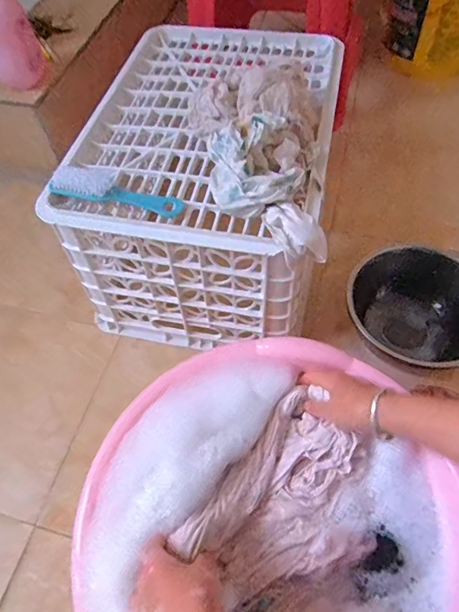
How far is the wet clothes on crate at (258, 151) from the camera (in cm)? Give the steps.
Edges: (276, 64), (289, 261)
True size ≈ 23.3 cm
Apparent size = √((289 − 276)² + (261 − 64)²) = 197 px
Focal length ≈ 430 px
Distance from the camera = focal length × true size ÷ apparent size = 430 × 23.3 ÷ 197 = 50.9 cm
